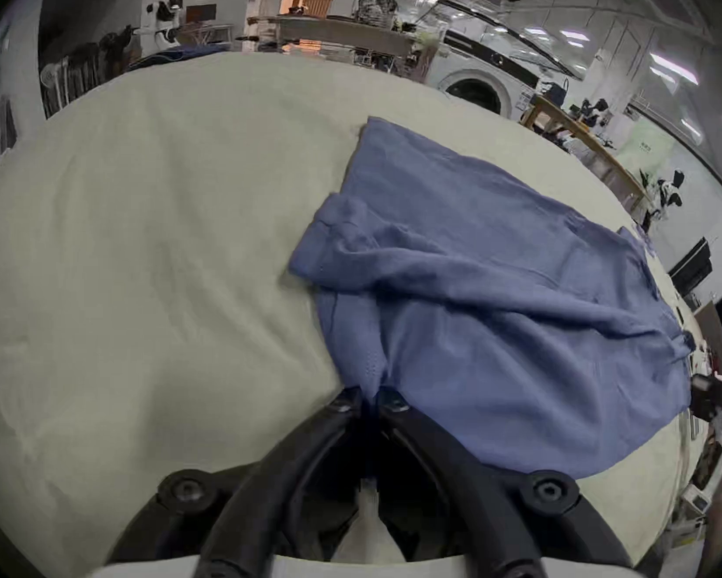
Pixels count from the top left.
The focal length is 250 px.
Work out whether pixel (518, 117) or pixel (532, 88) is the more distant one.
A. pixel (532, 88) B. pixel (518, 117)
B
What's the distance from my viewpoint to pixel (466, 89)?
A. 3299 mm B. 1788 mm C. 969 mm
C
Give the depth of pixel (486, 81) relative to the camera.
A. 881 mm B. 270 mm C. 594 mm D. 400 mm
A
